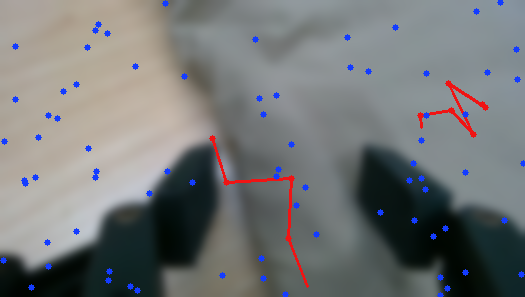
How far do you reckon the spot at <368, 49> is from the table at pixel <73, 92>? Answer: The distance is about 5.6 in.
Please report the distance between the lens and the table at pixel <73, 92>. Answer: Approximately 5.1 in.
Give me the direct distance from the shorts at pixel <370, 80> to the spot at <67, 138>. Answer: Roughly 5.3 in.
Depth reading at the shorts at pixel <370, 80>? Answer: Approximately 4.6 in.
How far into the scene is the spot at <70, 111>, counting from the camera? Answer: The camera is 4.8 in from the spot at <70, 111>.
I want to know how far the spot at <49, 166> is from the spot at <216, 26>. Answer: Roughly 3.9 in in a straight line.
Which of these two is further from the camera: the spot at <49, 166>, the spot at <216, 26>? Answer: Farther: the spot at <216, 26>
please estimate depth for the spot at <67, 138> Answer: Roughly 4.6 in from the viewpoint.
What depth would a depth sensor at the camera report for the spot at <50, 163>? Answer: It's about 4.4 in away.
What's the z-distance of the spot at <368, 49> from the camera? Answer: That's 5.0 in.
